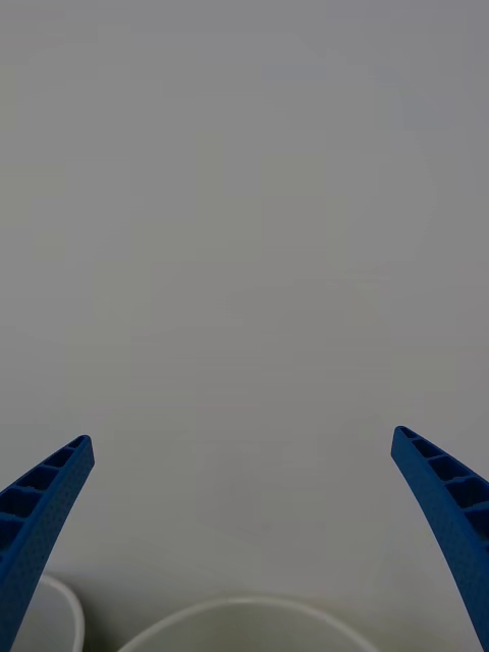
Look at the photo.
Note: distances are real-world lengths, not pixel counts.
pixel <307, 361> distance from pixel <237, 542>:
15.9 cm
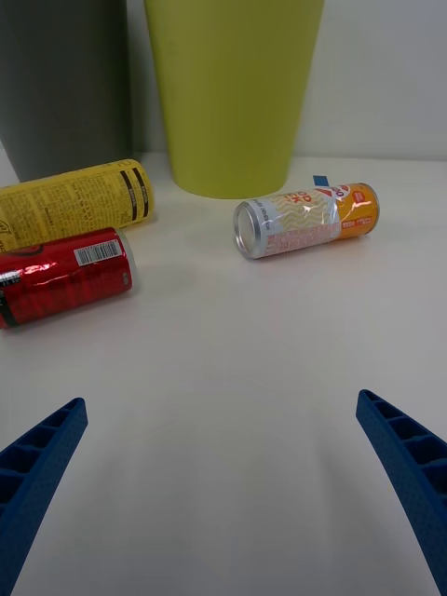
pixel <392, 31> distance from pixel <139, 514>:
60.5 cm
